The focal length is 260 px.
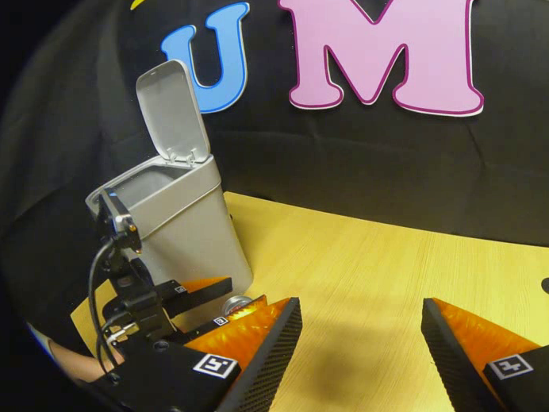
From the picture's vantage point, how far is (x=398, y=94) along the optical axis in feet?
1.14

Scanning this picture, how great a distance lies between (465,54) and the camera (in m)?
0.23

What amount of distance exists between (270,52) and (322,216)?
483mm

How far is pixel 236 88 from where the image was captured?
21.54 inches

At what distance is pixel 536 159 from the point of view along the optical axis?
0.799ft

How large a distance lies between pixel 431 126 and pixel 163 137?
49.6 centimetres

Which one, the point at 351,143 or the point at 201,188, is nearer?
the point at 201,188

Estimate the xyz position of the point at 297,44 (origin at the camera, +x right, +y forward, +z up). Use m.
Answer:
(0.016, 0.396, 0.348)

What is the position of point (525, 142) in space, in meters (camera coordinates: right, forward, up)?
(0.390, 0.244, 0.123)

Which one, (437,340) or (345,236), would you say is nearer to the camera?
(437,340)

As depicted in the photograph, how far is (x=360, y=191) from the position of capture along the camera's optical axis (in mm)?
549

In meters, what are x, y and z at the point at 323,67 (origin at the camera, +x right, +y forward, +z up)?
(0.070, 0.399, 0.288)

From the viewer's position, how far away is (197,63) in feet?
1.87

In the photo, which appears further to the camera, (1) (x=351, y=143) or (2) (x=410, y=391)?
(1) (x=351, y=143)

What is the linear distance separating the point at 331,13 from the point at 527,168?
0.48 meters

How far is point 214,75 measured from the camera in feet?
1.84

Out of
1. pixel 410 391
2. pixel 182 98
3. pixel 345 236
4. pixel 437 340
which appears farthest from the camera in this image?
pixel 345 236

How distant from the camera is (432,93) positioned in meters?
0.31

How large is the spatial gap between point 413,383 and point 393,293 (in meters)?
0.20

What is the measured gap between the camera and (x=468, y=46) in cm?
22.0

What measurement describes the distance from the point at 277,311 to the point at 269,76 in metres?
0.52

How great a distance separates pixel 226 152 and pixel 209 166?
1.168ft

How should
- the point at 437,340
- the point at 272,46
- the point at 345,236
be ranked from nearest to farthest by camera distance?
the point at 437,340 → the point at 272,46 → the point at 345,236
